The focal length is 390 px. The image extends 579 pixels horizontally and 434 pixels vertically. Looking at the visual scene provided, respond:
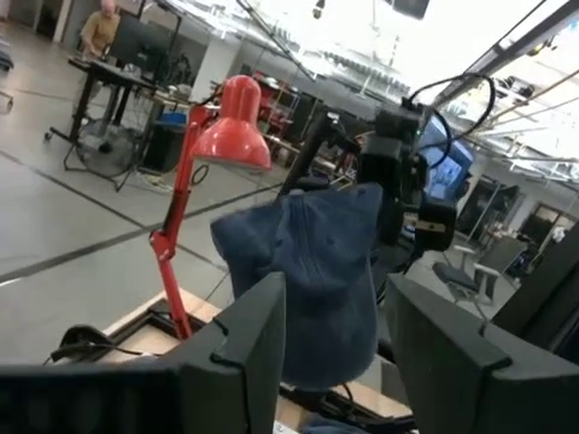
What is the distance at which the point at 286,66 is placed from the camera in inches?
201.68

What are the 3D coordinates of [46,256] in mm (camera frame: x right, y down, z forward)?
(-1488, 241, 2425)

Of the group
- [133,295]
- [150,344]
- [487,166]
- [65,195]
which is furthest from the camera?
[487,166]

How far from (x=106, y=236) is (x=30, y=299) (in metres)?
0.93

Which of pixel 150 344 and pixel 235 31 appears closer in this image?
pixel 150 344

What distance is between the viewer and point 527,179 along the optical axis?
4678mm

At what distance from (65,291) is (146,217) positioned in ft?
4.51

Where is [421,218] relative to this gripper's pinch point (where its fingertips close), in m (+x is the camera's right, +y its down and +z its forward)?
(0.142, -0.018, 0.347)

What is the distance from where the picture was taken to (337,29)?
15.767 feet

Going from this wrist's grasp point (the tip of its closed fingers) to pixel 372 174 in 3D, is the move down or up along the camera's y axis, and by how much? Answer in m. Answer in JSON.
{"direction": "up", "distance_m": 0.068}

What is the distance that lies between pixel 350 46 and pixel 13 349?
454.8 centimetres

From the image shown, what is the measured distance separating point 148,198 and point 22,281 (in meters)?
1.87

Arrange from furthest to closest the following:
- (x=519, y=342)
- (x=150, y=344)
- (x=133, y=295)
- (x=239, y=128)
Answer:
(x=133, y=295) > (x=150, y=344) > (x=239, y=128) > (x=519, y=342)

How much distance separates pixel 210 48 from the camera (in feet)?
16.63

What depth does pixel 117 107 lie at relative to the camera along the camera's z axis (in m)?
4.02

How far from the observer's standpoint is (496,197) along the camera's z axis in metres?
4.78

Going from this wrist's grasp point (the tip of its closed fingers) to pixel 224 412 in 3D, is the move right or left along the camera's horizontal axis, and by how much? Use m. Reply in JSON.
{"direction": "left", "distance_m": 0.022}

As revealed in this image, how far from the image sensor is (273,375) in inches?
3.34

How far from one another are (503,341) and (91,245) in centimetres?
303.4

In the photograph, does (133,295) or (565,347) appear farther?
(133,295)

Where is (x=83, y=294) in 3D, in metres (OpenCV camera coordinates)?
(-1.168, 0.443, 2.244)

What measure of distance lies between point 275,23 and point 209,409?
17.872ft

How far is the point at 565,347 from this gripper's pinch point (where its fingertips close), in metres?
0.72

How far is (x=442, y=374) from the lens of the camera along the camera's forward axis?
7.1cm

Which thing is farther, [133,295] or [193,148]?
[133,295]

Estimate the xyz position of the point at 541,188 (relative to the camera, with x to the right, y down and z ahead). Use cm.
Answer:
(308.1, -34.8, 464.8)

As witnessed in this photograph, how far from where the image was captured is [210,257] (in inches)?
132.66
